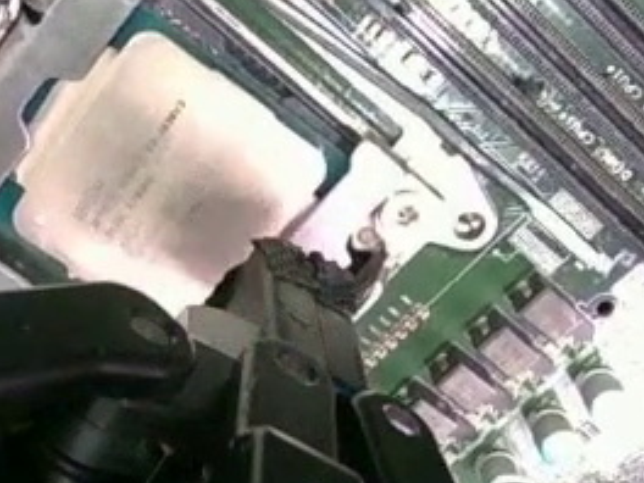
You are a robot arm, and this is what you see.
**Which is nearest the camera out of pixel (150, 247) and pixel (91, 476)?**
Pixel (91, 476).

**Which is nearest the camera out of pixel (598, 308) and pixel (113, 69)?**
Pixel (113, 69).

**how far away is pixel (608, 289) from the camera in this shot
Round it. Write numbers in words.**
Nineteen centimetres.

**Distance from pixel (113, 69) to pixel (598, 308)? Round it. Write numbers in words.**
Ten centimetres.

